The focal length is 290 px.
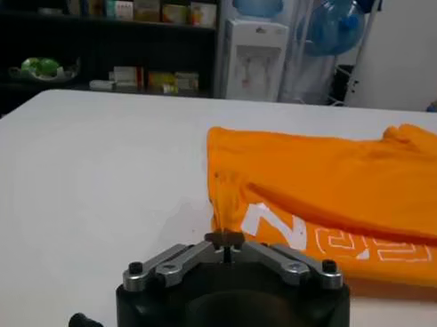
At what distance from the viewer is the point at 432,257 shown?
0.289 metres

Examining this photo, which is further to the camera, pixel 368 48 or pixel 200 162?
pixel 368 48

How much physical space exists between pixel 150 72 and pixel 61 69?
0.504 metres

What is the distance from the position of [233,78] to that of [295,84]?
24.21 inches

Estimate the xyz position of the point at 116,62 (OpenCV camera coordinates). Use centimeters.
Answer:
(-64.0, -63.5, 181.9)

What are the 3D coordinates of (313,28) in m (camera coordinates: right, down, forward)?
(0.496, -0.707, 1.540)

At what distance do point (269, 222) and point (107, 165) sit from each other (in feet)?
0.722

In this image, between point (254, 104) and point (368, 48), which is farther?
point (368, 48)

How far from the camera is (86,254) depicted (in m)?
0.255

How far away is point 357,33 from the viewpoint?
1462mm

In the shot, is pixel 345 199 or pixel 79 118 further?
pixel 79 118

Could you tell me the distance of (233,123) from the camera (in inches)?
21.08

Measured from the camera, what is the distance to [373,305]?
24.1 centimetres

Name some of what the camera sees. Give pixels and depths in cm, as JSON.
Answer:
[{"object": "shirt", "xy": [349, 188], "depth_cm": 38.7}]

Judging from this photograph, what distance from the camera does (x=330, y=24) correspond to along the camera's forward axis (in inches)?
57.38

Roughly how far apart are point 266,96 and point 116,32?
0.984 m

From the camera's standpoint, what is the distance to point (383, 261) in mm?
278

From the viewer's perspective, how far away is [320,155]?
17.71 inches
